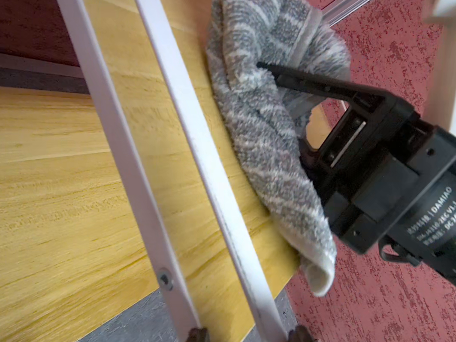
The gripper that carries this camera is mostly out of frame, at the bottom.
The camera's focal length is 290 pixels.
- Work out whether, in its camera frame, the gripper shifts up or down to point straight at the cloth at pixel [254, 113].
- up
- How far should the end effector advance along its axis to be level with the cloth at pixel [254, 113]?
- 86 millimeters
- How far to the side of the end effector does the cloth at pixel [254, 113] lie?
- right 3 millimeters
